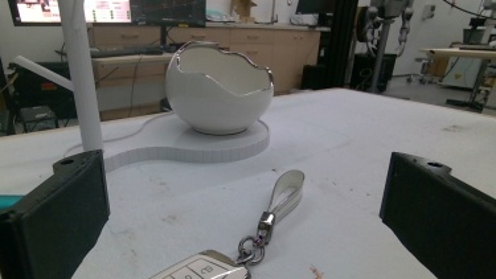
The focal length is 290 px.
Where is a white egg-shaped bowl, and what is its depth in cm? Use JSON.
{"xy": [220, 87], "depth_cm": 30.7}
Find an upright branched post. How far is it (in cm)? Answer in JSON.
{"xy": [81, 68], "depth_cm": 26.0}
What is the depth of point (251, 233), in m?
0.20
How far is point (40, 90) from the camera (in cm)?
237.0
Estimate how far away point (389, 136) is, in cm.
41.2
